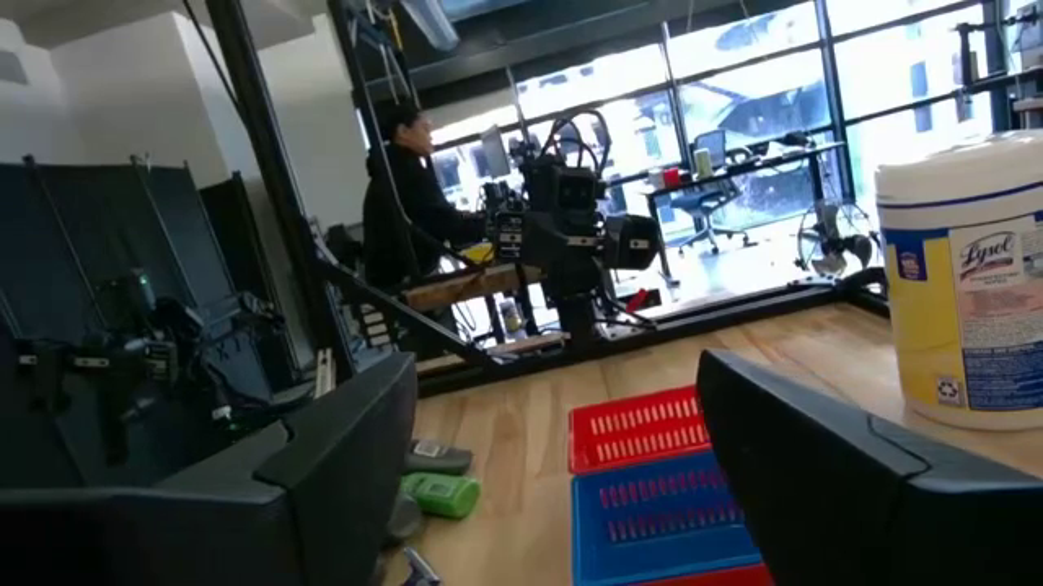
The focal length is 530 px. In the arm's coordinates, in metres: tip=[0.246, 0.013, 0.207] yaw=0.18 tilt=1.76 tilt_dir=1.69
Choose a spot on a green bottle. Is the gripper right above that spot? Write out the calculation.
Green bottle: pixel (444, 494)
Spot straight below the gripper: below the image
Error right in the image ≈ -0.134 m
Error up in the image ≈ 0.330 m
Image right, in the arm's axes = (cos(yaw), sin(yaw)) = (cos(0.18), sin(0.18)) = (0.984, 0.179)
Image up, in the arm's axes = (-sin(yaw), cos(yaw)) = (-0.179, 0.984)
Move = error right * image right + error up * image up = -0.134 * (0.984, 0.179) + 0.330 * (-0.179, 0.984) = (-0.191, 0.301) m
Goal = tip + move = (0.246, 0.013) + (-0.191, 0.301) = (0.055, 0.314) m
Length of the move = sqrt((-0.191)^2 + 0.301^2) = 0.356 m
Lined up (within 0.02 m)? 0.356 >= 0.02, so no
